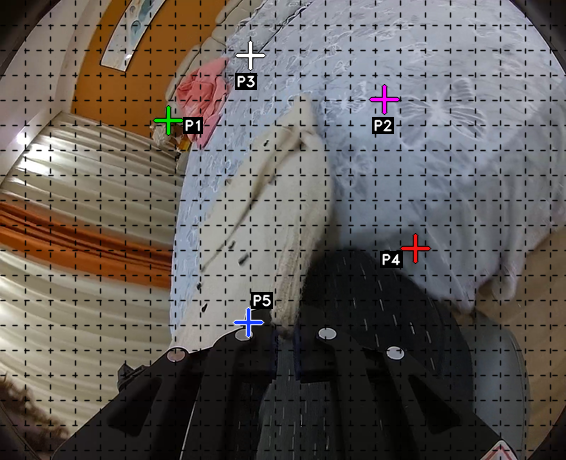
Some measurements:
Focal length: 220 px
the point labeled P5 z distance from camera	8.8 centimetres.
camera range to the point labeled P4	20.7 centimetres.
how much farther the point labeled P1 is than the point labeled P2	169.8 centimetres.
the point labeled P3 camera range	108.5 centimetres.
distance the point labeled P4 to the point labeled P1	265.7 centimetres.
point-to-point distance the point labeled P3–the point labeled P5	163.0 centimetres.
